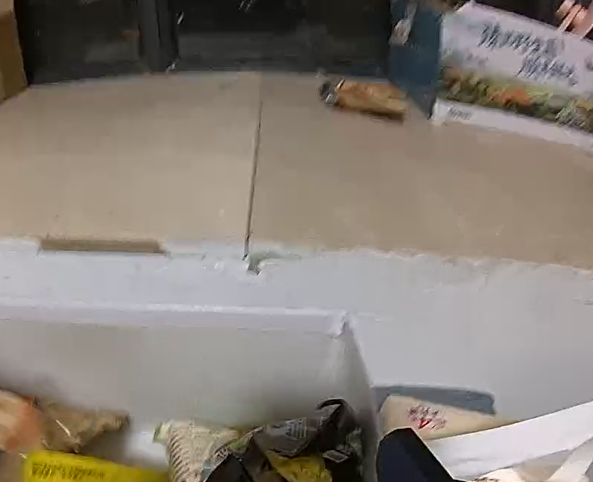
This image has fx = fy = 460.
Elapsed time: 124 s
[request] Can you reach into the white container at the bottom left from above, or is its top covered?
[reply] Its top is open, so the things inside can be seen from above.
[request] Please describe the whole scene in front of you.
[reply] A beige ledge with a seam across it runs along the upper part of the view, with a small packet lying on it and a printed carton at the right. Below the ledge is a white wall, and in front of it a white container holds several packaged items. More items, including a pale packet with red print and a white strap, are to the right of the container.
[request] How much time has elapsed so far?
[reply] 124 seconds
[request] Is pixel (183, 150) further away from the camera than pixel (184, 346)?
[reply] Yes.
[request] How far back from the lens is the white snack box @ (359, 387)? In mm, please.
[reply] ~209 millimetres.
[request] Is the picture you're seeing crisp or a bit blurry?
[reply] It's a bit blurry, with soft edges and smeared fine detail.
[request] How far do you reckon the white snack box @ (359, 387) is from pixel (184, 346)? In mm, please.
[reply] ~99 millimetres.
